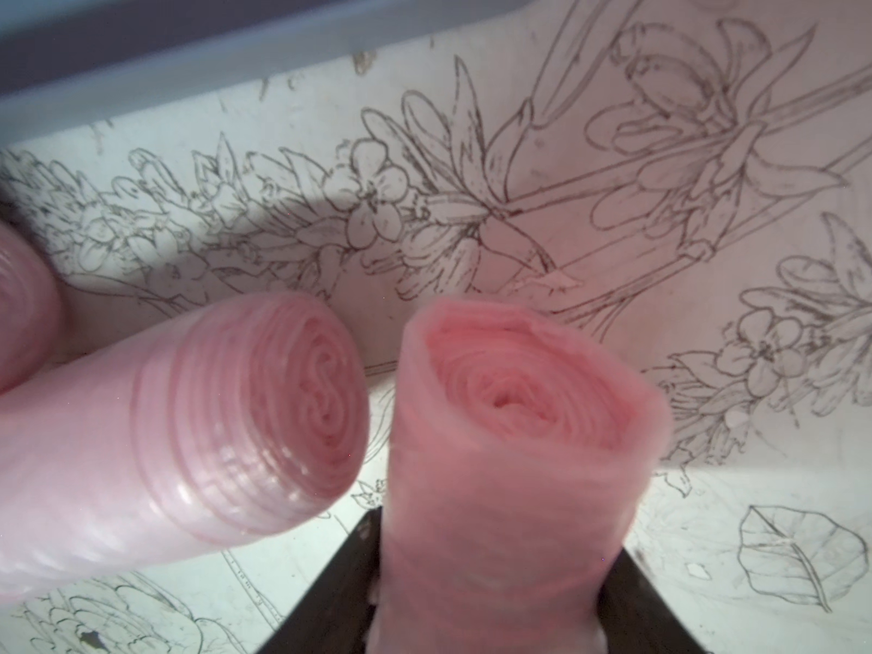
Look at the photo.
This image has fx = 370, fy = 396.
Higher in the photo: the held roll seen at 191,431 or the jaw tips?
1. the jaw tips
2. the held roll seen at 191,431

2

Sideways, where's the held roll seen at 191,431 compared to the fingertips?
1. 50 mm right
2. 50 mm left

2

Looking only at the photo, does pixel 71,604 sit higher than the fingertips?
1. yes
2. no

2

